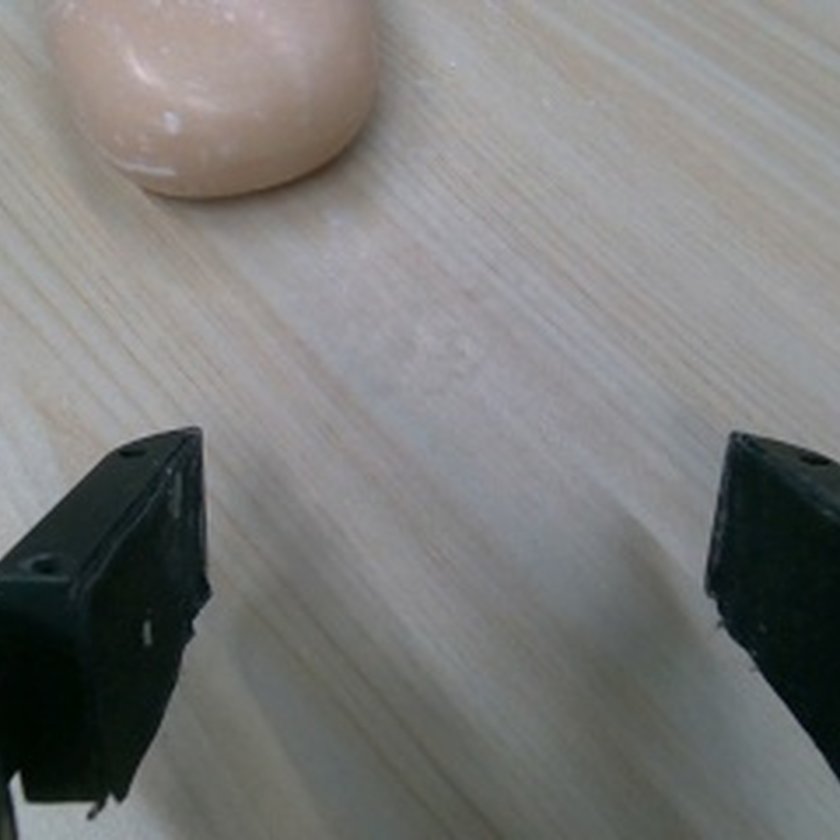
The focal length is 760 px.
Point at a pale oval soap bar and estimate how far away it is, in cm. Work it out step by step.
Position in the image: (218, 85)
Endpoints: (71, 98), (372, 98)
Size in pixels = 372 − 71 = 301 px
Actual size ≈ 4.9 cm
Distance from the camera = focal length × actual size ÷ size in pixels = 760 × 4.9 ÷ 301 = 12.4 cm
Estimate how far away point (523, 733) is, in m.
0.107
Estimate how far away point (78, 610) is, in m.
0.062
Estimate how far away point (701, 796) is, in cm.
10.4
